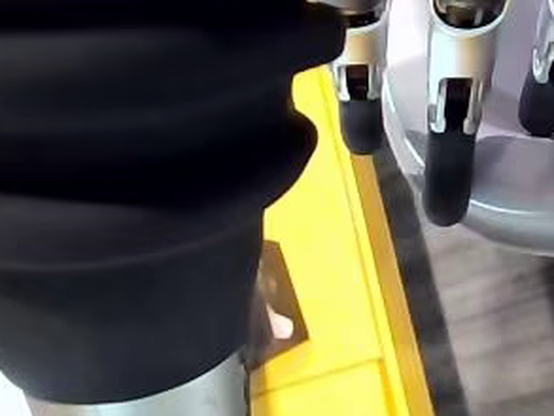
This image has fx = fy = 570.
Which has more distance from the camera: the spot at <418, 309> or the spot at <277, 358>? Answer in JSON.
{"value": "spot at <418, 309>"}

Which object, the spot at <350, 345> or the spot at <545, 112>, has more distance to the camera? Answer in JSON.
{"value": "spot at <350, 345>"}

Which is further off, the spot at <520, 224> or the spot at <488, 288>? Answer in JSON.
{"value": "spot at <488, 288>"}

